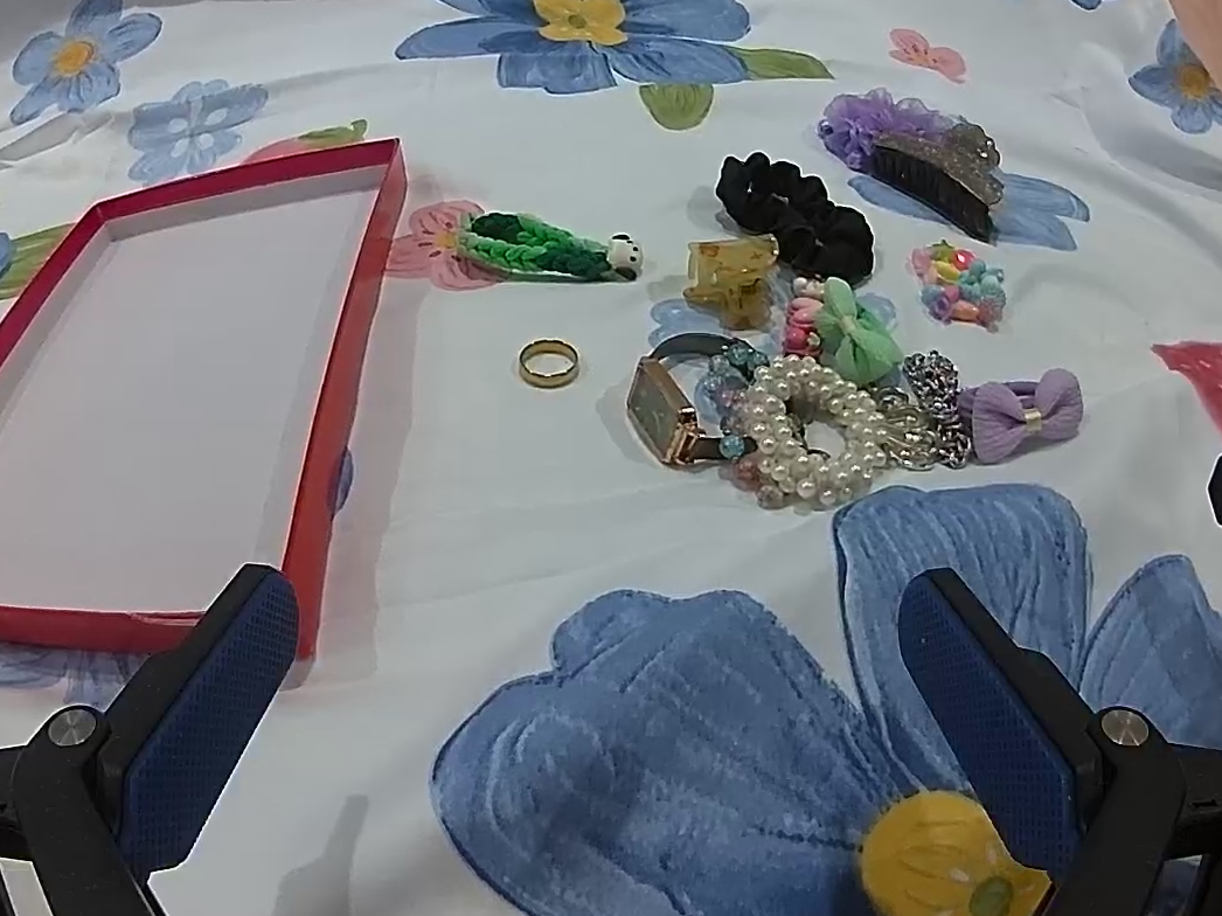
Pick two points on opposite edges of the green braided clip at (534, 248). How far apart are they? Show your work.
Actual span ~ 8.8 cm
Edge pixels: (452, 242), (641, 257)
Span in the image = sqrt((641 - 452)**2 + (257 - 242)**2) = 190 px
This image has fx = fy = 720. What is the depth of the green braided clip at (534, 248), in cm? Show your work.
Depth = focal length * actual span / span in the image = 720 * 8.8 / 190 = 33.3 cm
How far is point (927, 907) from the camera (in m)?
0.12
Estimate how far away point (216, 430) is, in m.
0.26
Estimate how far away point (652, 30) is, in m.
0.54
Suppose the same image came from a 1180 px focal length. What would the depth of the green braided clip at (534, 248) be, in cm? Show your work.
Depth = focal length * actual span / span in the image = 1180 * 8.8 / 190 = 54.7 cm
